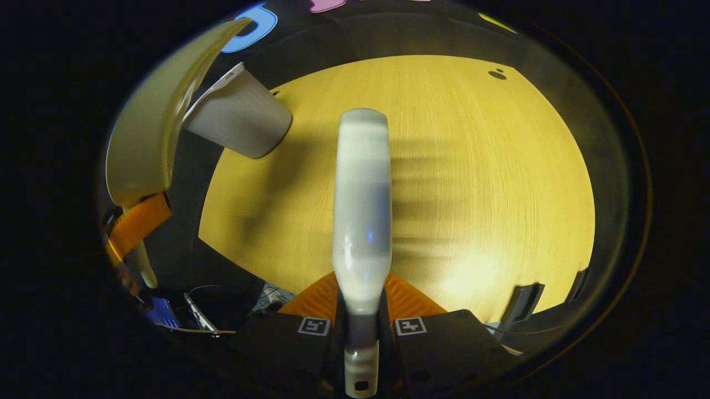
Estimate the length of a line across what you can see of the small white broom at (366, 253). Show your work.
Actual size ≈ 3.4 cm
Endpoints: (331, 253), (391, 253)
Apparent size = 391 − 331 = 60 px
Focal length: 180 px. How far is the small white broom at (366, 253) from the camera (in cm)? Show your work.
Distance = focal length × actual size ÷ apparent size = 180 × 3.4 ÷ 60 = 10.2 cm
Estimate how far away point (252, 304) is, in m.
1.198
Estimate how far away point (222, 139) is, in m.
0.273
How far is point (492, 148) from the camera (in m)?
0.198
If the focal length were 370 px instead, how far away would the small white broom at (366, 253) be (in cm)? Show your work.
Distance = focal length × actual size ÷ apparent size = 370 × 3.4 ÷ 60 = 21.0 cm
